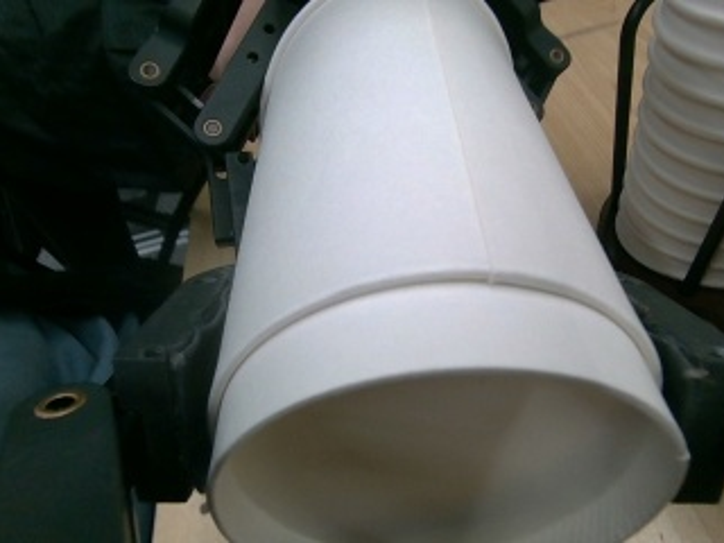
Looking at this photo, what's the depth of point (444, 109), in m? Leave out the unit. 0.078
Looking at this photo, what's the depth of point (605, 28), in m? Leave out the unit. 0.431
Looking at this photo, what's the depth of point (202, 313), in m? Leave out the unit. 0.079
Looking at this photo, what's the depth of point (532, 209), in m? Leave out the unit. 0.069
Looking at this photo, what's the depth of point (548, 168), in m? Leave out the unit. 0.081
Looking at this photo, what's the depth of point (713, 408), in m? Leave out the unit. 0.067
